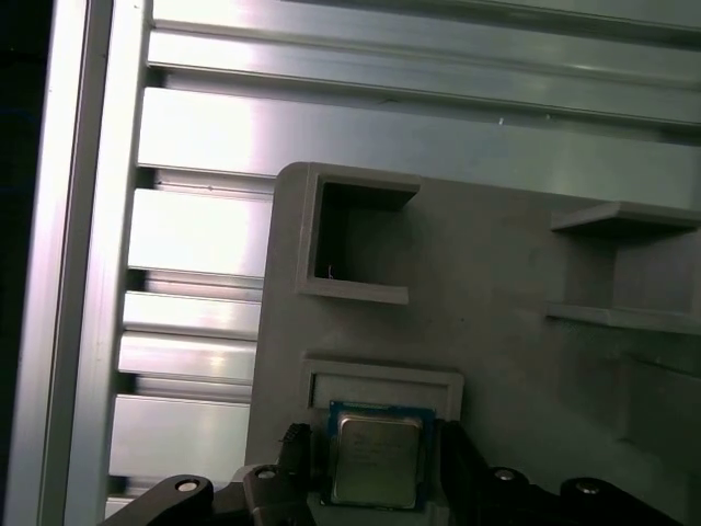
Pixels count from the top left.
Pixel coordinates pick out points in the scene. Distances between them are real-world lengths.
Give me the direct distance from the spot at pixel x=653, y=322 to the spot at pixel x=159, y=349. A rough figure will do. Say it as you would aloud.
Seventeen centimetres
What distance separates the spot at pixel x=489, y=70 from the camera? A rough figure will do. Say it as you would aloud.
Eighteen centimetres
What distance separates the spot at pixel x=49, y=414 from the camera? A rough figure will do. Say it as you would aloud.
Sixteen centimetres
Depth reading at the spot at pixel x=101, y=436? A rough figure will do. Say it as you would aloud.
Seventeen centimetres
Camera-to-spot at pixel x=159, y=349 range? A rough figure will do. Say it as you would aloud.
Seventeen centimetres
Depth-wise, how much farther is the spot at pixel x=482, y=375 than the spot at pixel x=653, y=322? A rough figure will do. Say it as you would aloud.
Four centimetres
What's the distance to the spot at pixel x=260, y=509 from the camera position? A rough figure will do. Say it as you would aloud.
Nine centimetres
